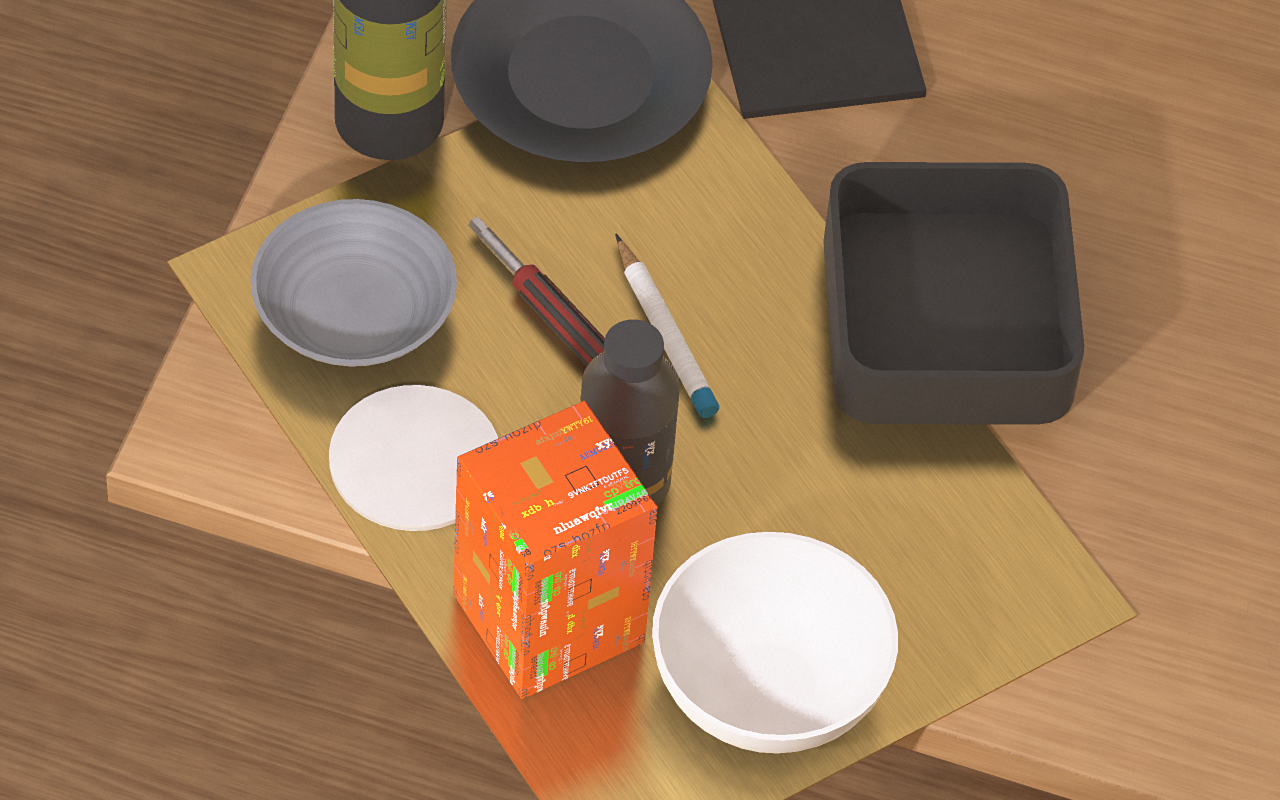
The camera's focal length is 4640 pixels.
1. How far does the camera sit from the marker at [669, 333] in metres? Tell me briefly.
2.5 meters from the camera.
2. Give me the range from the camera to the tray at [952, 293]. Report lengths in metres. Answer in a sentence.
It's roughly 2.5 meters from the lens.
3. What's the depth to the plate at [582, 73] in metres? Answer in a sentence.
That's 2.6 meters.
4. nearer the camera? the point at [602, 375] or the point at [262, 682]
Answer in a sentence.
Pretty sure it's the point at [602, 375].
